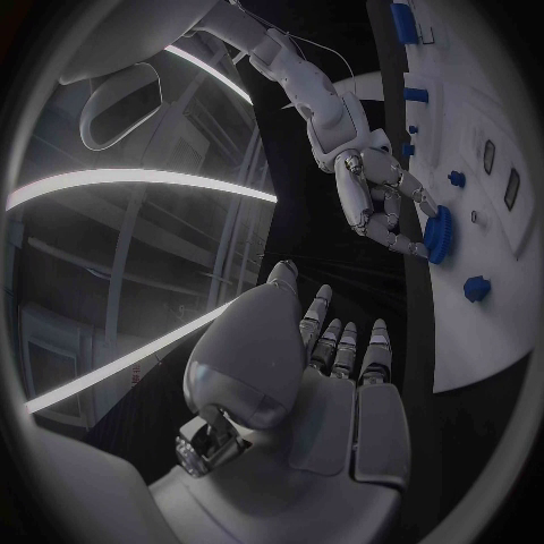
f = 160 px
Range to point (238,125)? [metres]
2.462 m

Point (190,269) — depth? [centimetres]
203.9 cm

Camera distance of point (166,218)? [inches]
66.7 in

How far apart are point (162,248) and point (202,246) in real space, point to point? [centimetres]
60.4 cm

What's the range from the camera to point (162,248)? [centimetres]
167.8 cm

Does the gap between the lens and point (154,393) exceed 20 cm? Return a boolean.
True

